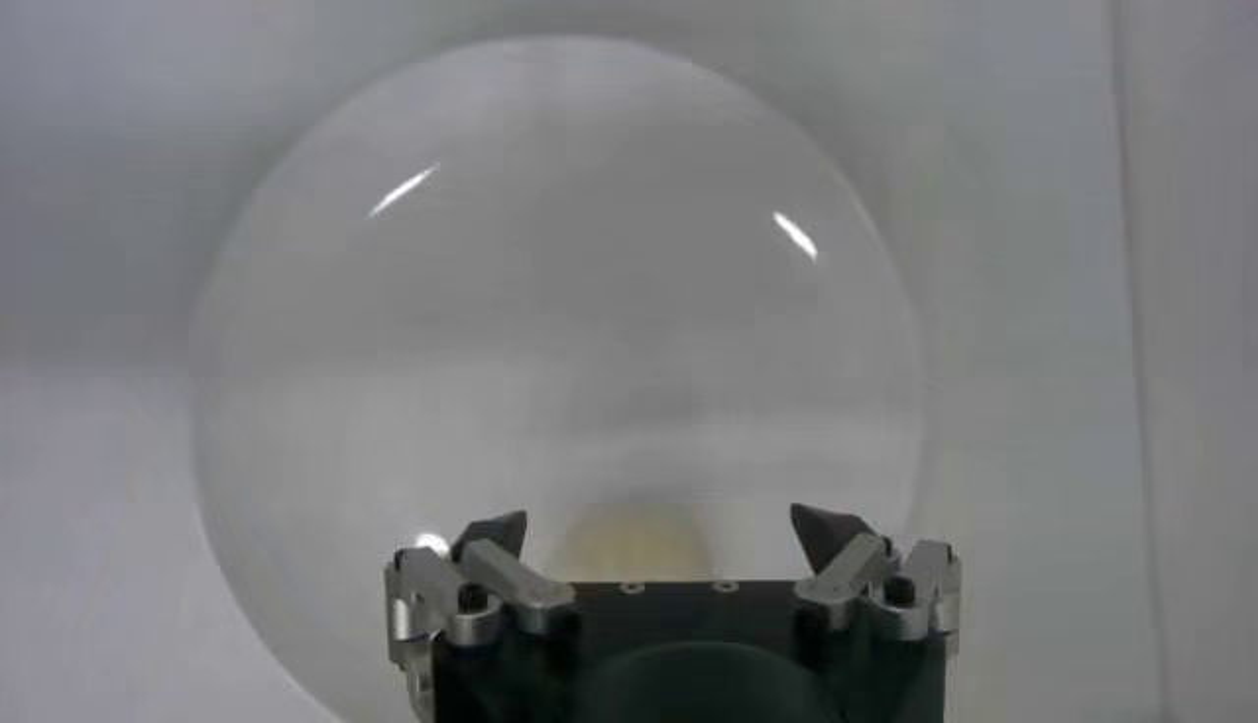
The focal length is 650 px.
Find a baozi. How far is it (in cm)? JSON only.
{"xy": [633, 533], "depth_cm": 30.4}
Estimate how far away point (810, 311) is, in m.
0.306
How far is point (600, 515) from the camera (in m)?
0.301
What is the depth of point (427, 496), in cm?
28.7
